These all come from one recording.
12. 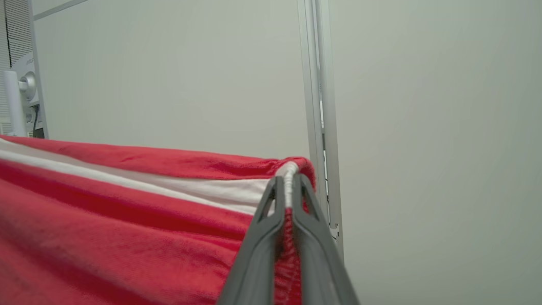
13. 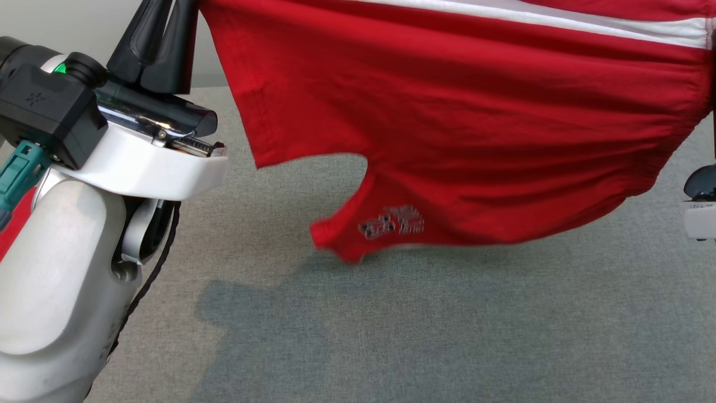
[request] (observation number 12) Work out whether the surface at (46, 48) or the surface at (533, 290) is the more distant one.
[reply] The surface at (46, 48).
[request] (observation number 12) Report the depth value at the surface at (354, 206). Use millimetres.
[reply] Around 630 millimetres.
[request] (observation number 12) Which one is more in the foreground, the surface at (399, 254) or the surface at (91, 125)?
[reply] The surface at (399, 254).
